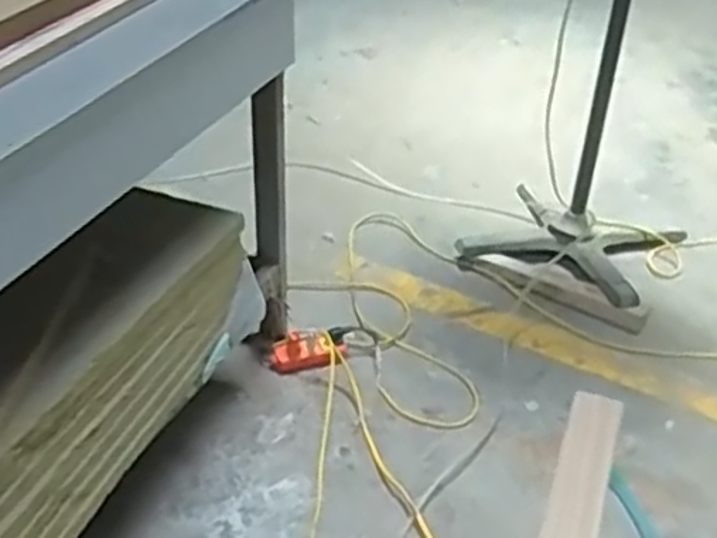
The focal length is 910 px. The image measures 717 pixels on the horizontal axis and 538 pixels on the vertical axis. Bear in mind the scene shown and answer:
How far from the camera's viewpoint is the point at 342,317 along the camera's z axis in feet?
6.747

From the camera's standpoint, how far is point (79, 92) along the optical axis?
1.196 m

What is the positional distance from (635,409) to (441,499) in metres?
0.454

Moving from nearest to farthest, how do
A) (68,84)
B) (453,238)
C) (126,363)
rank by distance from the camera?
1. (68,84)
2. (126,363)
3. (453,238)

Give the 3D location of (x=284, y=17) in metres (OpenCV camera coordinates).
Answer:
(-0.126, -0.426, 1.533)

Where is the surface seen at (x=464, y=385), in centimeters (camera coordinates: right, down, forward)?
(21.7, 24.3, 193.5)

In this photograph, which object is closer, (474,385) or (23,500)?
(23,500)

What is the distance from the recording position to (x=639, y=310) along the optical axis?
206.7 centimetres

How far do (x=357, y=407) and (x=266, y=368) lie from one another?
20.8 centimetres

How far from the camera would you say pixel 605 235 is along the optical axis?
88.75 inches

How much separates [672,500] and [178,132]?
1.122 metres

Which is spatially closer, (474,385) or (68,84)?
(68,84)

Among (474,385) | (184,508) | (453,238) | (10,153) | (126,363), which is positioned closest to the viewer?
(10,153)

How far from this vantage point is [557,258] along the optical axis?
212.0 cm

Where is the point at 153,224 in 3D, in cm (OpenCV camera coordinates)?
(-35.6, -7.7, 154.9)

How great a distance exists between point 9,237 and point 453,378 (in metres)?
1.107

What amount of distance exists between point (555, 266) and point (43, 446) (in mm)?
1261

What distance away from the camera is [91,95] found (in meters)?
1.199

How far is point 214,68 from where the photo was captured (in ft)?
4.295

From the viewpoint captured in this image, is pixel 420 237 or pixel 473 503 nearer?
pixel 473 503

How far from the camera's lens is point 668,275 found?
222.0 centimetres

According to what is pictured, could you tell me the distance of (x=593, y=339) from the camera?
6.697 feet

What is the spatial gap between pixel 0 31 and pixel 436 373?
114.5 centimetres
